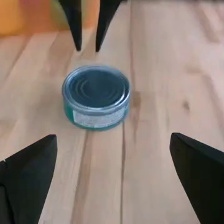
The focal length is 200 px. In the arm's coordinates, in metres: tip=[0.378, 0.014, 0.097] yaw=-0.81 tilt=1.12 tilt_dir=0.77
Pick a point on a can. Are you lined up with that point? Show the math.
Can: at (95, 98)
Where the gripper would land if lowered vertically: (113, 210)
Gap right in the picture: about -0.017 m
Gap up in the picture: about 0.111 m
Picture right, in the arm's axes = (cos(yaw), sin(yaw)) = (cos(-0.81), sin(-0.81)) = (0.689, -0.724)
Picture up, in the arm's axes = (-sin(yaw), cos(yaw)) = (0.724, 0.689)
Move = gap right * picture right + gap up * picture up = -0.017 * (0.689, -0.724) + 0.111 * (0.724, 0.689) = (0.069, 0.089) m
Goal = tip + move = (0.378, 0.014) + (0.069, 0.089) = (0.447, 0.103) m
Distance to move = sqrt(0.069^2 + 0.089^2) = 0.113 m
Lined up (within 0.02 m)? 0.113 >= 0.02, so no
